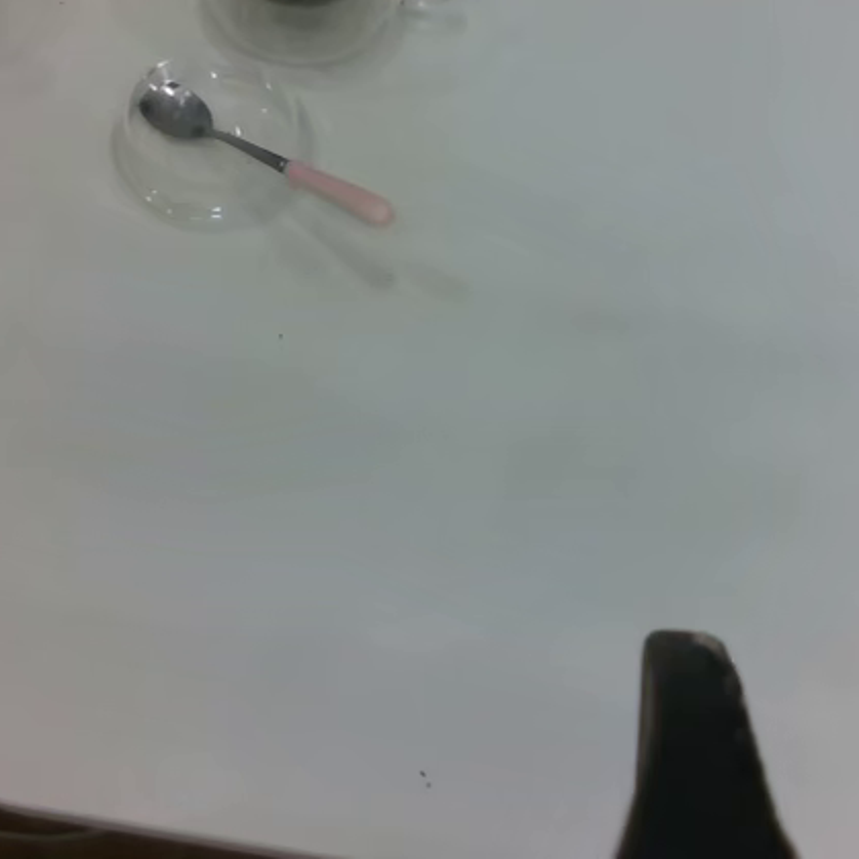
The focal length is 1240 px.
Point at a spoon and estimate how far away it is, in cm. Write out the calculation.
Position in the image: (175, 109)
Edge pixels: (143, 94), (393, 219)
Span in pixels = √((393 - 143)² + (219 - 94)²) = 280 px
Actual span ≈ 12.9 cm
Depth = focal length × actual span / span in pixels = 1240 × 12.9 / 280 = 57.1 cm
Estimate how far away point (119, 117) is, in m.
0.561
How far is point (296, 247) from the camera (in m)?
0.540
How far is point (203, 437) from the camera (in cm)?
49.4
